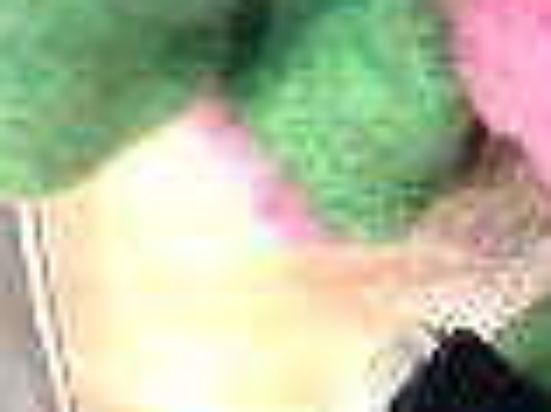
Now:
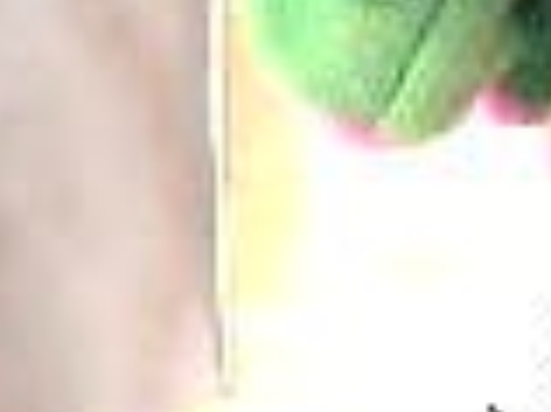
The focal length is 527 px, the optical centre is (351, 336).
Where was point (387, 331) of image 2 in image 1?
out of view
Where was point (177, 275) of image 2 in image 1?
out of view
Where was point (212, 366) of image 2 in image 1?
out of view
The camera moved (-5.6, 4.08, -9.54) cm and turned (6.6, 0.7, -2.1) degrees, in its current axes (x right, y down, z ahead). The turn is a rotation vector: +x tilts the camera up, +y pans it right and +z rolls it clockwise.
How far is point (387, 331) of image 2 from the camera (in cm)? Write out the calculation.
Same point in image 1: out of view, so can't triangulate
Depth ≈ 23.3 cm
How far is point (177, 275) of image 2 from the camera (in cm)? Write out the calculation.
Same point in image 1: out of view, so can't triangulate
Depth ≈ 26.7 cm
